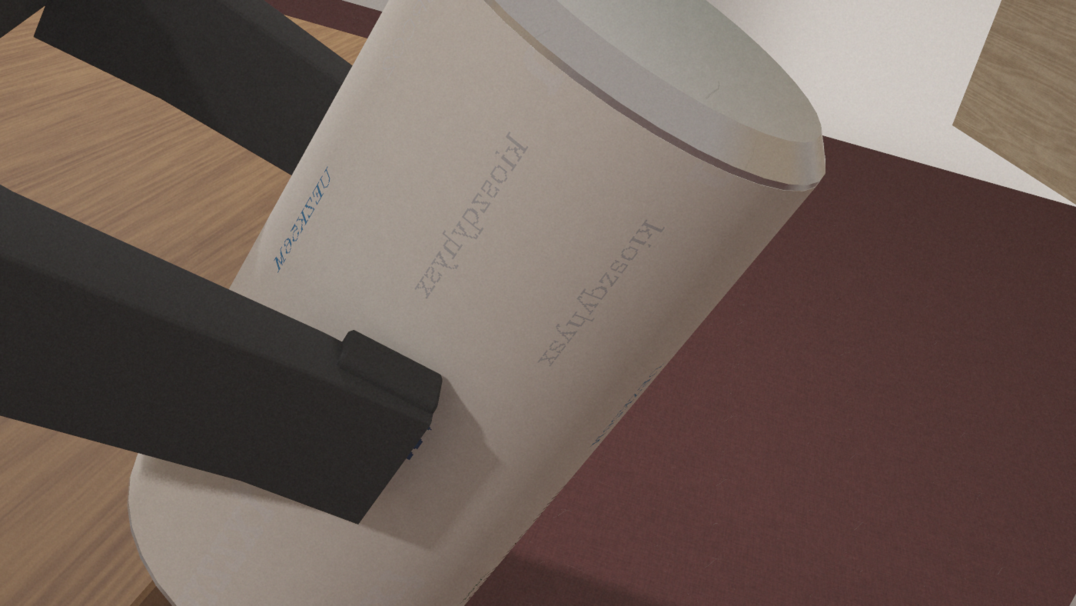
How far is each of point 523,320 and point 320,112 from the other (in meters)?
0.08

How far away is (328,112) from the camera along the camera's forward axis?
0.544ft

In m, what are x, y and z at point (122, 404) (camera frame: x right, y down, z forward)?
(-0.051, 0.012, 0.138)

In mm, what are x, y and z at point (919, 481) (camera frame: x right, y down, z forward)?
(701, 328, 2057)

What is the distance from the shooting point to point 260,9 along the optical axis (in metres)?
0.21

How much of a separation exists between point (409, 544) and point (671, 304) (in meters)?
0.06

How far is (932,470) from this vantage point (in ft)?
6.92

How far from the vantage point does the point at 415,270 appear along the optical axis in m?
0.15

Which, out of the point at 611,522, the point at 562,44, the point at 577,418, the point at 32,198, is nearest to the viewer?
the point at 562,44

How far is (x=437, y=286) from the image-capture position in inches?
5.80

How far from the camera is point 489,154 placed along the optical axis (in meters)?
0.14

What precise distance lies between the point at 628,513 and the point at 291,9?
3143mm

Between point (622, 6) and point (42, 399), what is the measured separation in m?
0.09

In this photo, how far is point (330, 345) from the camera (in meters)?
0.15

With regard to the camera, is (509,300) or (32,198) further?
(32,198)

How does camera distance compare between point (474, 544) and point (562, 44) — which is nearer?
point (562, 44)

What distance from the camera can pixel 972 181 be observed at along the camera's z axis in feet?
14.24

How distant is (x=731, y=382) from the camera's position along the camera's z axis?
7.383ft

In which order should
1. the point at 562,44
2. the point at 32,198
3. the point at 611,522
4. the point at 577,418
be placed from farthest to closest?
the point at 611,522, the point at 32,198, the point at 577,418, the point at 562,44

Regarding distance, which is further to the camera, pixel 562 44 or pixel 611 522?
pixel 611 522

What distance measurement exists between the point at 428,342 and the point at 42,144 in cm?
78.8

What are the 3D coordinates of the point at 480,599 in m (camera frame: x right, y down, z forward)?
(-0.076, 0.393, 1.486)

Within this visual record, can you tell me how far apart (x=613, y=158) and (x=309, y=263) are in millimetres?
49
